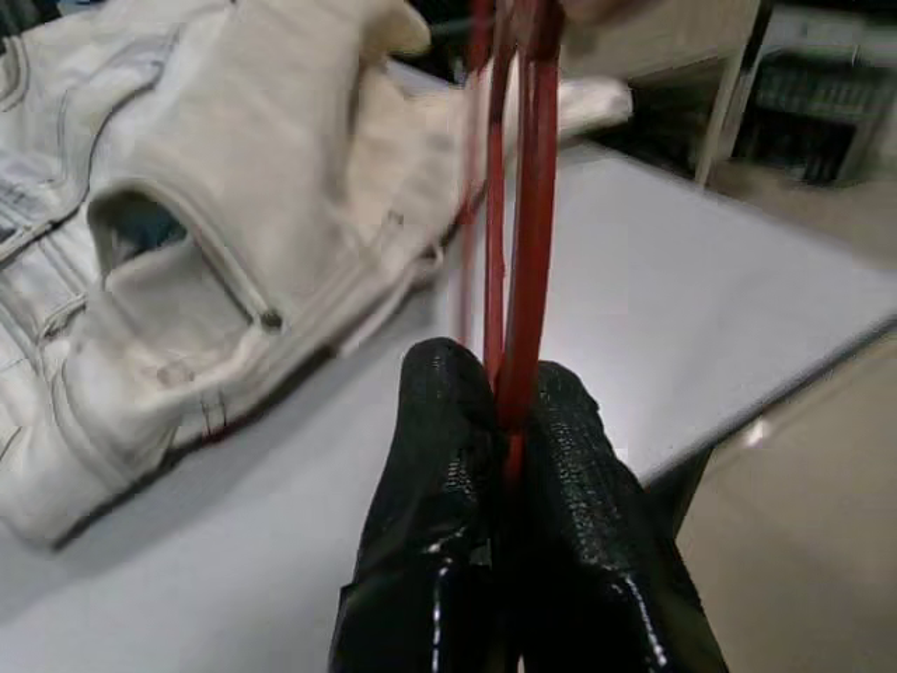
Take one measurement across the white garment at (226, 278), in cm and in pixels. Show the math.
Real size ≈ 12.1 cm
Endpoints: (107, 185), (317, 349)
Size in the image = sqrt((317 - 107)^2 + (349 - 185)^2) = 266 px
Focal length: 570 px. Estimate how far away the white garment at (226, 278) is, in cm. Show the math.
Depth = focal length * real size / size in the image = 570 * 12.1 / 266 = 25.9 cm
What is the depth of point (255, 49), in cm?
28.8
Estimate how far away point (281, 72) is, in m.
0.280
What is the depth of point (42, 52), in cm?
37.5
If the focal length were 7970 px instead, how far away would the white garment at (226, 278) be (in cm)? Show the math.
Depth = focal length * real size / size in the image = 7970 * 12.1 / 266 = 362.5 cm
